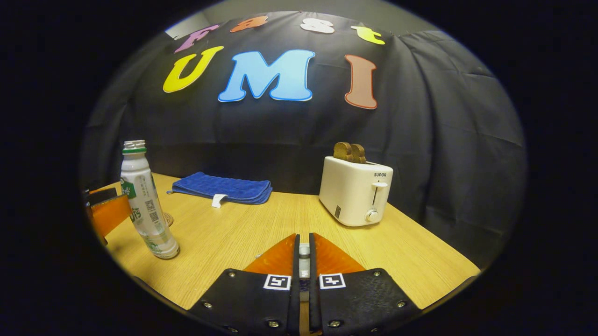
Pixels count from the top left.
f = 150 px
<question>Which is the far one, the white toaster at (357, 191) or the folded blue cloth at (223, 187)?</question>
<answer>the folded blue cloth</answer>
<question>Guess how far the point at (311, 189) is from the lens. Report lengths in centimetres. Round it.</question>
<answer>around 56 centimetres</answer>
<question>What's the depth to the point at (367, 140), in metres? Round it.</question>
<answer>around 0.54 metres</answer>
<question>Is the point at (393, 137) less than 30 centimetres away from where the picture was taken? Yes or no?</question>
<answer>no</answer>
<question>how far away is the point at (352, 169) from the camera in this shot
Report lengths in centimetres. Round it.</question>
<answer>around 30 centimetres</answer>
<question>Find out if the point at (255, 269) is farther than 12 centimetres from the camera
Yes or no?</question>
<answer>no</answer>
